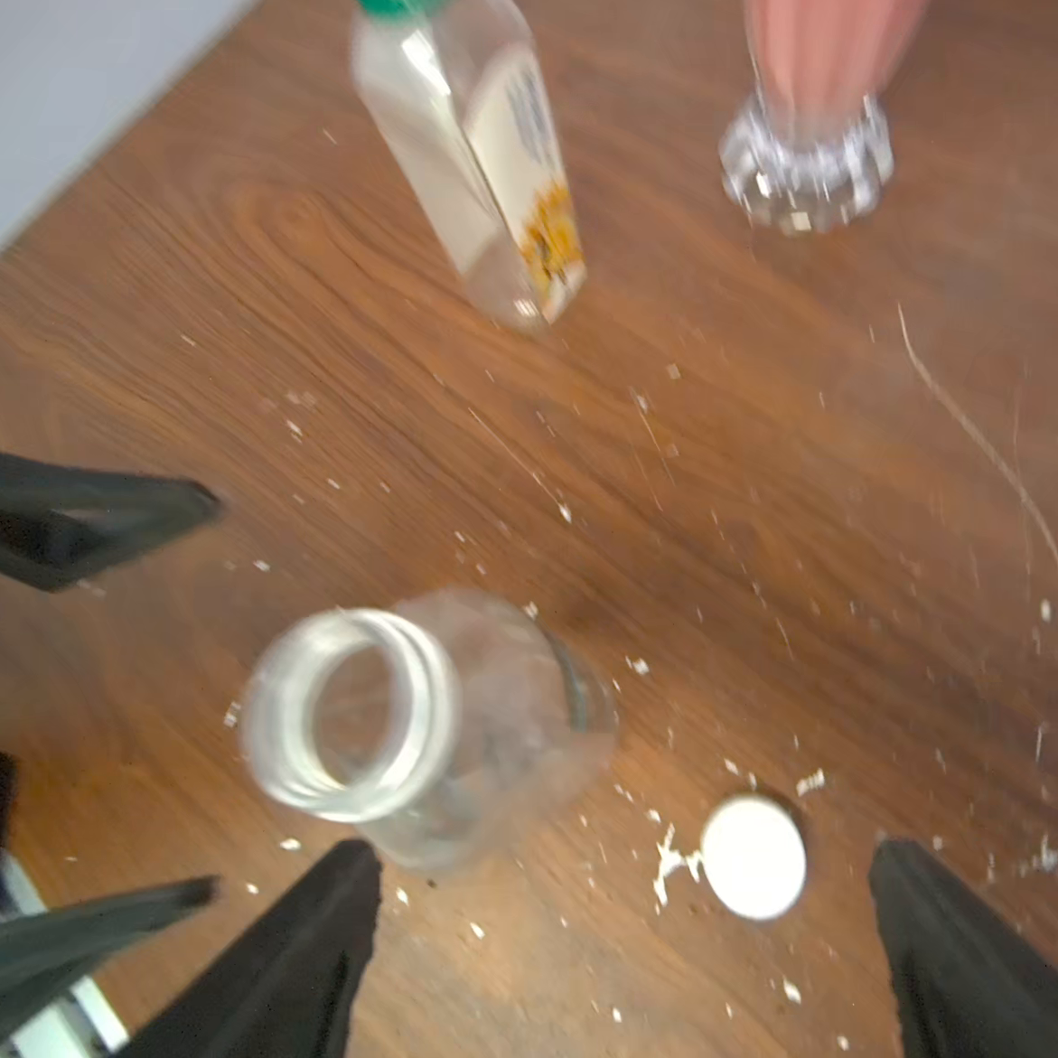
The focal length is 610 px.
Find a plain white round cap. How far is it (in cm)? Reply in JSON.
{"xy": [753, 845], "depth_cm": 24.8}
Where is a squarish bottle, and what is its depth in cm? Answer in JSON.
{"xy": [445, 65], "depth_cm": 22.0}
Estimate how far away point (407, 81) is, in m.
0.221
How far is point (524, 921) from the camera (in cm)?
25.4
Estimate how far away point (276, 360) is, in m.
0.363
